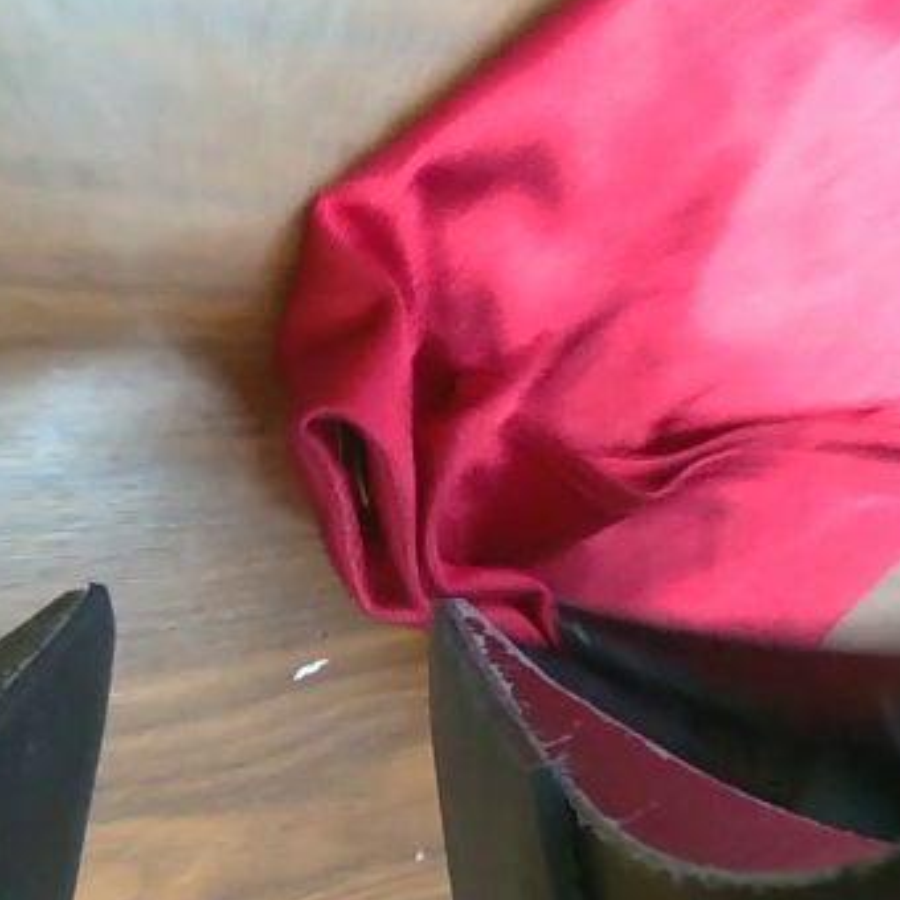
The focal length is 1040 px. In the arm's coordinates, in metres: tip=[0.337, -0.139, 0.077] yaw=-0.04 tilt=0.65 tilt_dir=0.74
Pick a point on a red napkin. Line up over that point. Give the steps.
Red napkin: pixel (668, 332)
Spot straight below the gripper: (122, 461)
Offset right in the picture ≈ 0.144 m
Offset up in the picture ≈ 0.006 m
Picture right, in the arm's axes = (cos(yaw), sin(yaw)) = (cos(-0.04), sin(-0.04)) = (0.999, -0.040)
Picture up, in the arm's axes = (-sin(yaw), cos(yaw)) = (0.040, 0.999)
Move = offset right × picture right + offset up × picture up = 0.144 × (0.999, -0.040) + 0.006 × (0.040, 0.999) = (0.144, 0.000) m
New position = tip + move = (0.337, -0.139) + (0.144, 0.000) = (0.481, -0.139) m
Length of the move = √(0.144² + 0.000²) = 0.144 m
Lined up already (within 0.02 m)? 0.144 ≥ 0.02, so no
